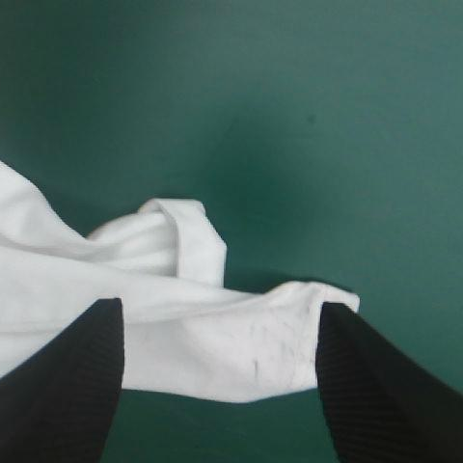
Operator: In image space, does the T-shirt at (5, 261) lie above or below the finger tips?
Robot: above
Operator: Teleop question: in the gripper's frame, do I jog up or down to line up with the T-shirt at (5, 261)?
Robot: down
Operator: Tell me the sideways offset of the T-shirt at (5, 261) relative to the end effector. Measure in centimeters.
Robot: left 10 centimeters
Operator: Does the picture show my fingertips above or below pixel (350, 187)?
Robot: below
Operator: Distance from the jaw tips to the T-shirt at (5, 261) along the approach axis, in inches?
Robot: around 4 inches
